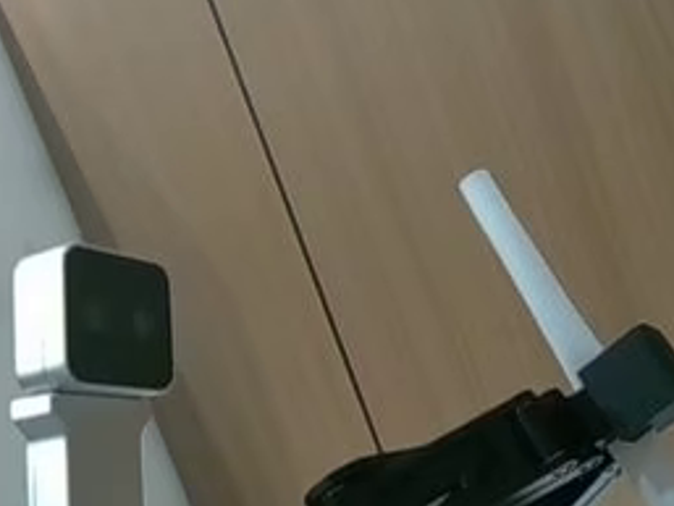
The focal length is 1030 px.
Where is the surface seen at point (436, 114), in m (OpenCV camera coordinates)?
(0.054, -0.074, 0.560)

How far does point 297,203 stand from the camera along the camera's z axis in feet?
2.255

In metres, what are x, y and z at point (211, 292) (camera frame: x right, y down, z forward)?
(-0.096, 0.032, 0.819)

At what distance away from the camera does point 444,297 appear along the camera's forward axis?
23.71 inches

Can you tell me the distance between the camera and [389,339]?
0.657 m

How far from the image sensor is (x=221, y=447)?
0.903 metres

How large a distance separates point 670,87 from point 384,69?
18.4cm

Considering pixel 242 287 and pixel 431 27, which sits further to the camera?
pixel 242 287

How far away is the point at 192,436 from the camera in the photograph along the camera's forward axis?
942mm

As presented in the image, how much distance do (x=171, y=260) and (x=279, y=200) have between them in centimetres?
17.9

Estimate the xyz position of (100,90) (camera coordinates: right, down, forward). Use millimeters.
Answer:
(-181, -124, 843)

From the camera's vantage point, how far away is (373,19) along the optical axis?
0.575 metres

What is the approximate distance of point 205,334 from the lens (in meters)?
0.850

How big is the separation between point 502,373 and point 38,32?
1.710ft

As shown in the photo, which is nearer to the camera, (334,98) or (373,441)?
(334,98)

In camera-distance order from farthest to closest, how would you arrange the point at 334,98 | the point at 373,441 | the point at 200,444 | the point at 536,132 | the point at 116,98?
1. the point at 200,444
2. the point at 116,98
3. the point at 373,441
4. the point at 334,98
5. the point at 536,132

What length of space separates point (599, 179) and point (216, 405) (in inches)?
18.99

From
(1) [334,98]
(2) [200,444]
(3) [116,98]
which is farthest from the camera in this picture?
(2) [200,444]

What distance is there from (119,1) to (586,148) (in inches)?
16.29

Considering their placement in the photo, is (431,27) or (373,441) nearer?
(431,27)

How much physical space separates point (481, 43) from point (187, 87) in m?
0.283

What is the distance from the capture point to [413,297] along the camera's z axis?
24.66 inches

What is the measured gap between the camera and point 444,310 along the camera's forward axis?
60.7cm
